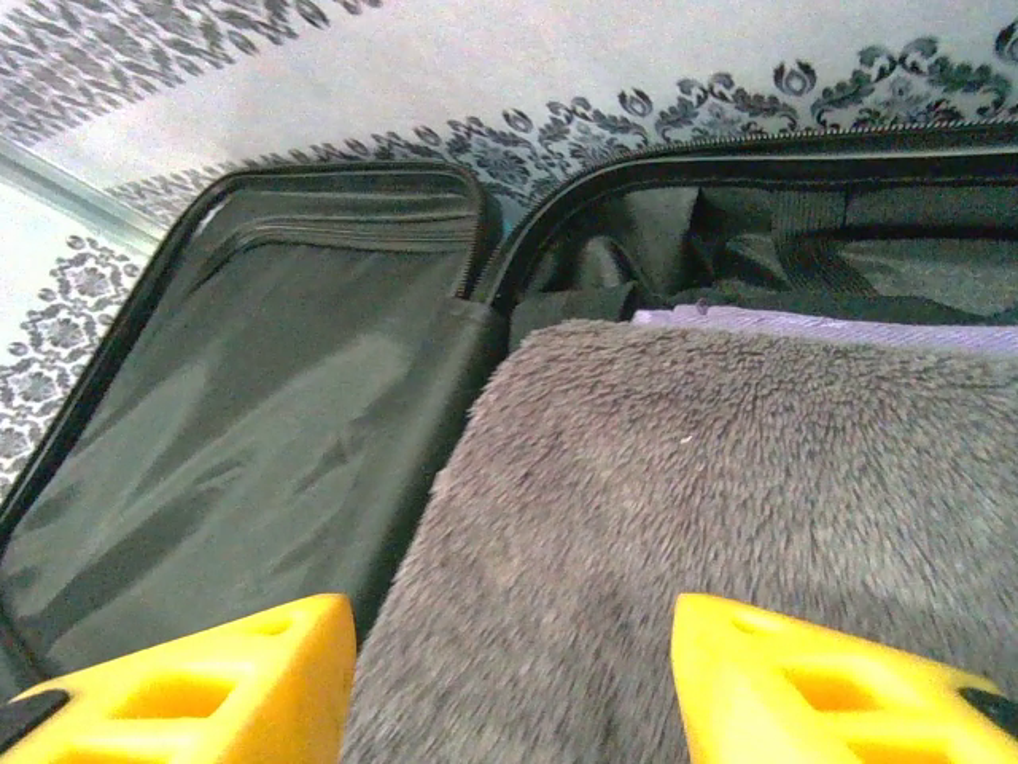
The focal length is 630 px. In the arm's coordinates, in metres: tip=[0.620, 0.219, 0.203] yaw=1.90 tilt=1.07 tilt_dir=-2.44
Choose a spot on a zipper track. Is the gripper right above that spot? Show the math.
Zipper track: at (963, 126)
Going straight down, the gripper lands at: (654, 655)
Offset right in the picture ≈ 0.095 m
Offset up in the picture ≈ 0.130 m
Picture right, in the arm's axes = (cos(yaw), sin(yaw)) = (cos(1.90), sin(1.90)) = (-0.323, 0.946)
Picture up, in the arm's axes = (-sin(yaw), cos(yaw)) = (-0.946, -0.323)
Move = offset right × picture right + offset up × picture up = 0.095 × (-0.323, 0.946) + 0.130 × (-0.946, -0.323) = (-0.154, 0.048) m
Goal = tip + move = (0.620, 0.219) + (-0.154, 0.048) = (0.466, 0.267) m
Length of the move = √((-0.154)² + 0.048²) = 0.161 m
Lined up (within 0.02 m)? 0.161 ≥ 0.02, so no
